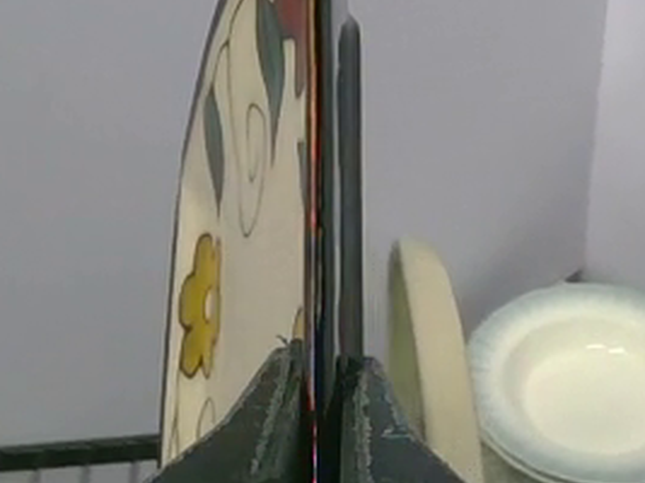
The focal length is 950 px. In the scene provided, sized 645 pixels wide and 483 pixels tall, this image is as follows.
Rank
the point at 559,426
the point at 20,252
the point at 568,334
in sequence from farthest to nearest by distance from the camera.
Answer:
the point at 568,334, the point at 559,426, the point at 20,252

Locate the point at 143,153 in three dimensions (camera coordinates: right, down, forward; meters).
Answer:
(-0.095, -0.047, 0.511)

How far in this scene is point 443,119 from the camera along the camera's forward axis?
67.3cm

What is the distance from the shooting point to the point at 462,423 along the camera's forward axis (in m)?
0.251

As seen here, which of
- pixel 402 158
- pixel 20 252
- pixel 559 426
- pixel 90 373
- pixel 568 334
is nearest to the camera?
pixel 20 252

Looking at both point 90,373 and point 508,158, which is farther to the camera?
point 508,158

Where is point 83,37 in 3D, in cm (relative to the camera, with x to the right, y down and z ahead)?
(-11.4, -9.7, 45.9)

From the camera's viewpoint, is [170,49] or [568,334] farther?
[568,334]

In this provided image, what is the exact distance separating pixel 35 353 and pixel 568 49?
467 millimetres

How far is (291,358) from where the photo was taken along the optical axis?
13.6cm

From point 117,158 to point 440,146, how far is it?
267 millimetres

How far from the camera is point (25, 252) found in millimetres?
484

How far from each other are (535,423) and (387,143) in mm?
251

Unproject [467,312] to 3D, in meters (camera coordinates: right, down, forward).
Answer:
(0.125, 0.061, 0.806)

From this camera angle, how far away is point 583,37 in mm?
744

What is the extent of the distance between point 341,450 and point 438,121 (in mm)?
587

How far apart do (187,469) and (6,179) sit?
0.394 metres

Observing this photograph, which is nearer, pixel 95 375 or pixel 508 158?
pixel 95 375

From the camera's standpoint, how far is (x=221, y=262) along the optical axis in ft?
0.620

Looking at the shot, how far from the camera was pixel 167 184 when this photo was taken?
529 millimetres

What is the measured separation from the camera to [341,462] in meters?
0.098

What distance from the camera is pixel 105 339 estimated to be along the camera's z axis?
0.544 metres

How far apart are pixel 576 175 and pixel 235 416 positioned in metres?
0.760
